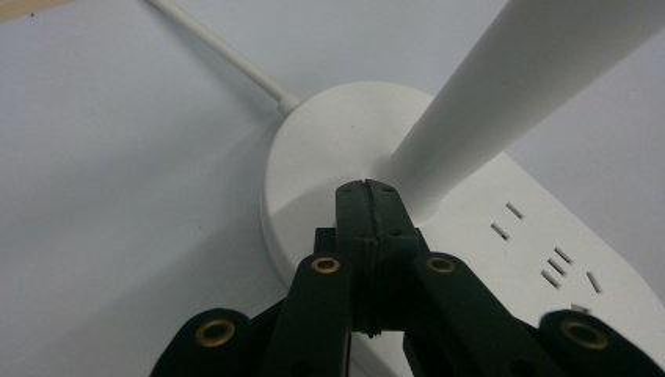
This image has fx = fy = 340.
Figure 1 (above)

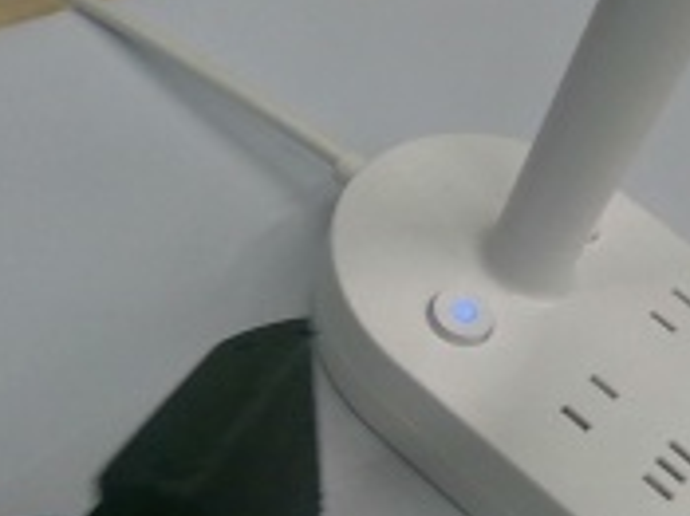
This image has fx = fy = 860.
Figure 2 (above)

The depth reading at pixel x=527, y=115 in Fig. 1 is 7 cm.
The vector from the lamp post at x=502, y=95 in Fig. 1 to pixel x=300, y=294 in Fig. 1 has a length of 6 cm.
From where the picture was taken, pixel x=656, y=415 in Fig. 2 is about 19 cm away.
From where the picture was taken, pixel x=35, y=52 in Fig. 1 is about 15 cm away.
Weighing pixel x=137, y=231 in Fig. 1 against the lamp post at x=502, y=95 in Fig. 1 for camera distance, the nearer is the lamp post at x=502, y=95 in Fig. 1.
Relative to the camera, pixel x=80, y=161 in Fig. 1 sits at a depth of 13 cm.
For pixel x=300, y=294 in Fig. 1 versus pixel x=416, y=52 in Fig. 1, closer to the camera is pixel x=300, y=294 in Fig. 1.
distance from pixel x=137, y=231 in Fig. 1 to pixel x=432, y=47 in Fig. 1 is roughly 19 cm
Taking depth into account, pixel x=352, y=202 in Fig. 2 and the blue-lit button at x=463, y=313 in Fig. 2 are 4 cm apart.
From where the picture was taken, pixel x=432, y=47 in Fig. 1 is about 21 cm away.
